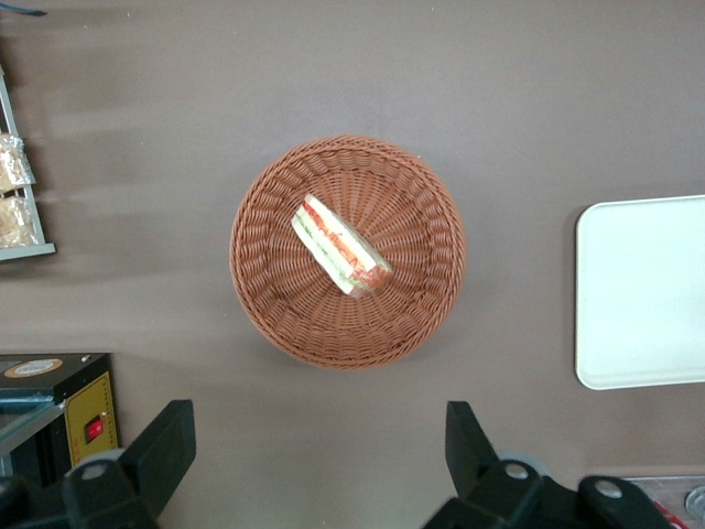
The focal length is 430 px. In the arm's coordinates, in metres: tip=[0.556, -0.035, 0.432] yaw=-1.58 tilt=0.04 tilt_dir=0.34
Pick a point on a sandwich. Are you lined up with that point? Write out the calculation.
Sandwich: at (339, 248)
Going straight down, the gripper lands at: (346, 282)
Error right in the picture ≈ -0.007 m
Error up in the picture ≈ 0.035 m
Picture right, in the arm's axes = (cos(yaw), sin(yaw)) = (cos(-1.58), sin(-1.58)) = (-0.009, -1.000)
Picture up, in the arm's axes = (-sin(yaw), cos(yaw)) = (1.000, -0.009)
Move = error right · picture right + error up · picture up = -0.007 · (-0.009, -1.000) + 0.035 · (1.000, -0.009) = (0.035, 0.007) m
Target = tip + move = (0.556, -0.035) + (0.035, 0.007) = (0.591, -0.028) m
Distance to move = √(0.035² + 0.007²) = 0.036 m
Lined up (within 0.02 m)? 0.036 ≥ 0.02, so no
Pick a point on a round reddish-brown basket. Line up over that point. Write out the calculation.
Round reddish-brown basket: at (264, 299)
Going straight down, the gripper lands at: (346, 282)
Error right in the picture ≈ -0.111 m
Error up in the picture ≈ -0.037 m
Picture right, in the arm's axes = (cos(yaw), sin(yaw)) = (cos(-1.58), sin(-1.58)) = (-0.009, -1.000)
Picture up, in the arm's axes = (-sin(yaw), cos(yaw)) = (1.000, -0.009)
Move = error right · picture right + error up · picture up = -0.111 · (-0.009, -1.000) + (-0.037) · (1.000, -0.009) = (-0.036, 0.111) m
Target = tip + move = (0.556, -0.035) + (-0.036, 0.111) = (0.520, 0.076) m
Distance to move = √((-0.036)² + 0.111²) = 0.117 m
Lined up before the move (within 0.02 m)? 0.117 ≥ 0.02, so no
